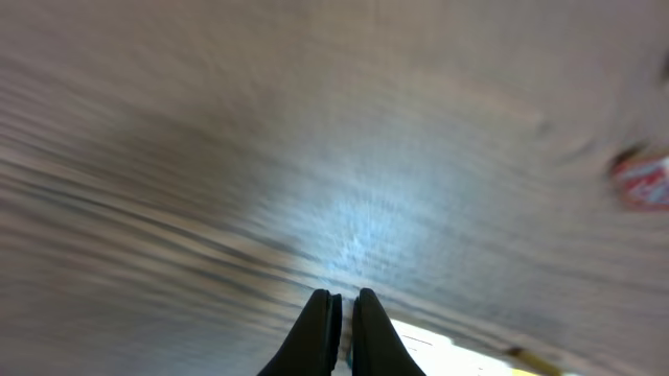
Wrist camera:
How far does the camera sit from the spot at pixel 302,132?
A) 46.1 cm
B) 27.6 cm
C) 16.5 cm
C) 16.5 cm
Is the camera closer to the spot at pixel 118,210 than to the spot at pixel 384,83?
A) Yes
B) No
A) Yes
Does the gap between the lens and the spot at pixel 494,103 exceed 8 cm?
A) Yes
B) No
A) Yes
